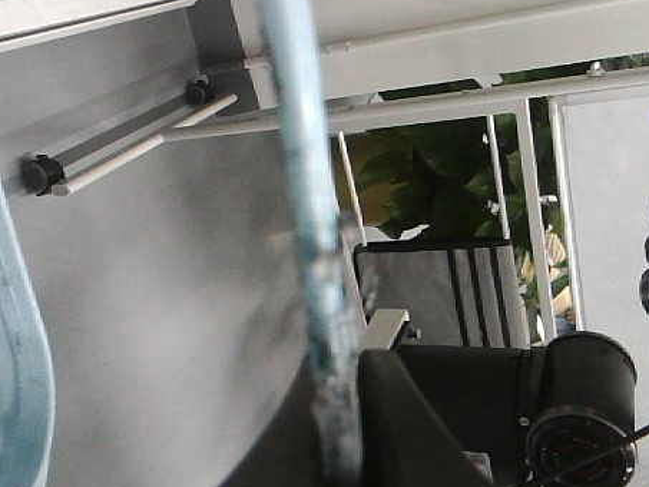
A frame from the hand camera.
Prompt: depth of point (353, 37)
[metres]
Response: 1.386 metres.

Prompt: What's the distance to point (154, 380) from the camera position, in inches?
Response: 55.6 inches.

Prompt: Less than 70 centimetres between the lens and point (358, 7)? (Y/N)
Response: N.

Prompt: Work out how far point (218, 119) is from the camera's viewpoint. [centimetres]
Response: 143.1 centimetres.

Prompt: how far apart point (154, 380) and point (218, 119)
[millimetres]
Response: 534 millimetres.

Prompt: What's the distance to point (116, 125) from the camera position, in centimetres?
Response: 131.5 centimetres.

